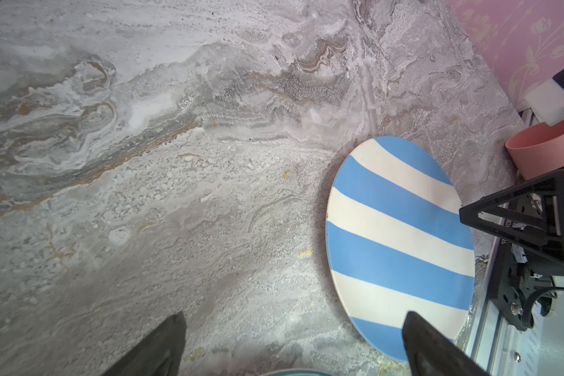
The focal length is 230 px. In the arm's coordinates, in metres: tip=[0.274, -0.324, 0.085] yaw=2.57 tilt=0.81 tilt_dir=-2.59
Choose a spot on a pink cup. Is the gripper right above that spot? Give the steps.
Pink cup: pixel (546, 147)
Where the gripper would land: (248, 298)
Error right in the picture: about 0.409 m
Error up in the picture: about 0.164 m
Picture right, in the arm's axes = (cos(yaw), sin(yaw)) = (cos(2.57), sin(2.57)) = (-0.841, 0.541)
Picture up, in the arm's axes = (-sin(yaw), cos(yaw)) = (-0.541, -0.841)
Move = error right * picture right + error up * picture up = 0.409 * (-0.841, 0.541) + 0.164 * (-0.541, -0.841) = (-0.433, 0.083) m
New position = tip + move = (0.274, -0.324) + (-0.433, 0.083) = (-0.159, -0.241) m
Distance to move = sqrt((-0.433)^2 + 0.083^2) = 0.441 m
Lined up (within 0.02 m)? 0.441 >= 0.02, so no
